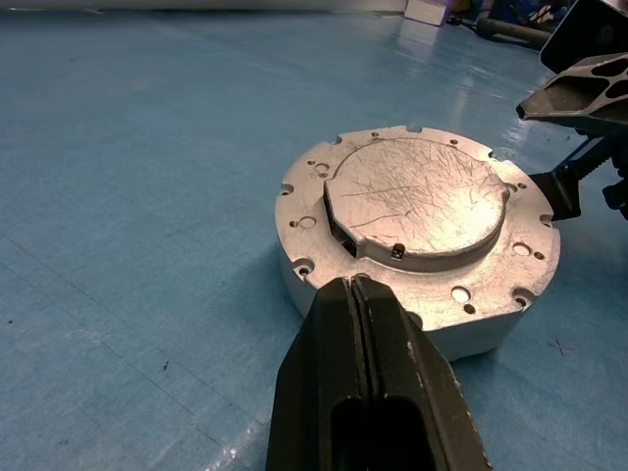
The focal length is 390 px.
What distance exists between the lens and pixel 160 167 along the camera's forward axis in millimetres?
198

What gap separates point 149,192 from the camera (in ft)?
0.586

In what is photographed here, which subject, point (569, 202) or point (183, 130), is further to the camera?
point (183, 130)

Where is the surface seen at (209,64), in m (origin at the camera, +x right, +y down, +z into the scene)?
(-0.096, -0.165, 0.351)

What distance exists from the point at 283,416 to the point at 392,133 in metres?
0.123

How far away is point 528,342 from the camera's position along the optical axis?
0.475 ft

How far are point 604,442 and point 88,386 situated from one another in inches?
5.99

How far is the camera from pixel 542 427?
11.8cm

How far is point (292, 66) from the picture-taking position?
394 mm

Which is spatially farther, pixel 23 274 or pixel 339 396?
pixel 23 274

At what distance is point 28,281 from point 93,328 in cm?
3.2

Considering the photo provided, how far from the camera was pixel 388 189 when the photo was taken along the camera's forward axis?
0.424ft

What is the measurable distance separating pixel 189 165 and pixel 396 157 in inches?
4.53

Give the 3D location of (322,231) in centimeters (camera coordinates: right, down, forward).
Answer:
(0.3, -0.4, 12.2)

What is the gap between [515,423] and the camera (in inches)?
4.60

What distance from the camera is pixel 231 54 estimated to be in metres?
0.390

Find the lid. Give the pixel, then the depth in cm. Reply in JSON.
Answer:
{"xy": [422, 196], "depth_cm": 12.7}

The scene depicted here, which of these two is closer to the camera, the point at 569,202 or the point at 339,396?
the point at 339,396
